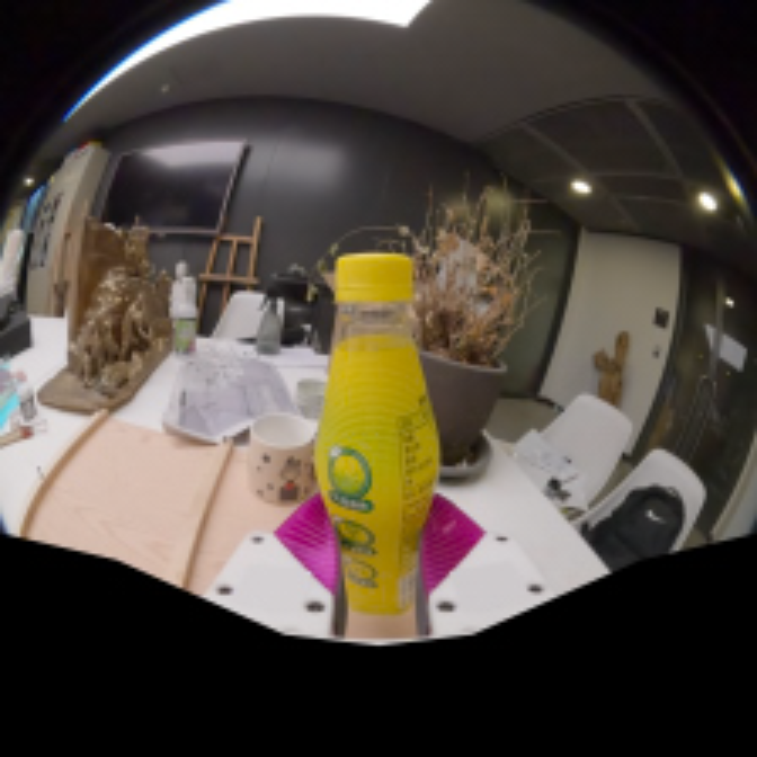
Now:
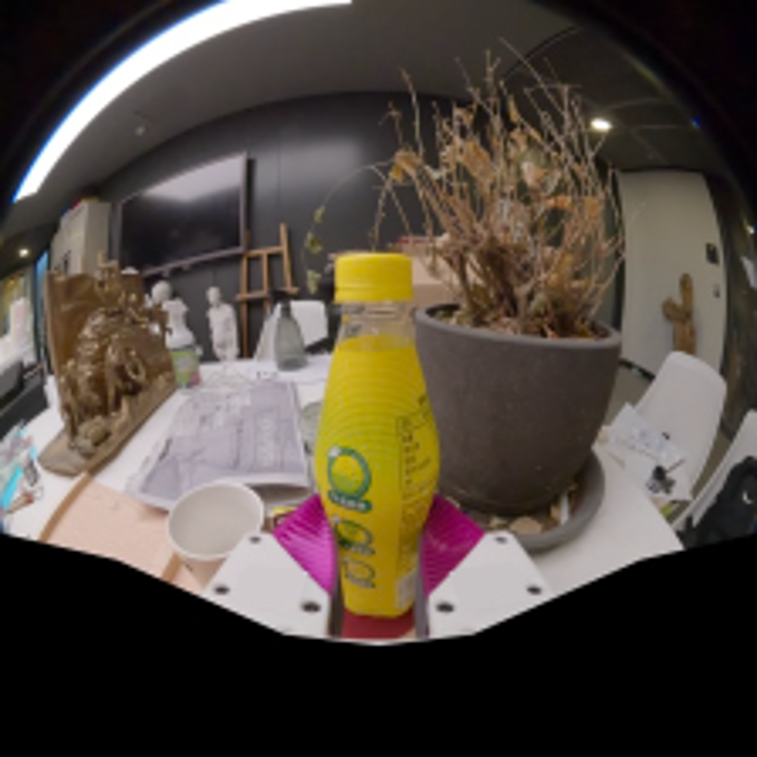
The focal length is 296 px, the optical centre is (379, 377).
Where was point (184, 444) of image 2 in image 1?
[197, 397]
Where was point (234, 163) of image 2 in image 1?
[233, 146]
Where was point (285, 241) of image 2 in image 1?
[257, 233]
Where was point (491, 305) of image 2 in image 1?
[434, 339]
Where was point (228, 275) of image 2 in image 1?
[197, 253]
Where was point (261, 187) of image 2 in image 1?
[250, 175]
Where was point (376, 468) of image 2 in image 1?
moved
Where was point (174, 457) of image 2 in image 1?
[193, 405]
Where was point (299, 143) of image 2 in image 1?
[295, 143]
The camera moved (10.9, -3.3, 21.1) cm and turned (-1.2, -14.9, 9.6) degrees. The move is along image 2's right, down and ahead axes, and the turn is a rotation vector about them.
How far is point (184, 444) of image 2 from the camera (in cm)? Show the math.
In image 1: (197, 397)
Lens distortion: too large to triangulate
Depth by eye ≈ 40.9 cm
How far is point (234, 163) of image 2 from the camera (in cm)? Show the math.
In image 1: (233, 146)
Lens distortion: too large to triangulate
Depth by eye ≈ 171.7 cm
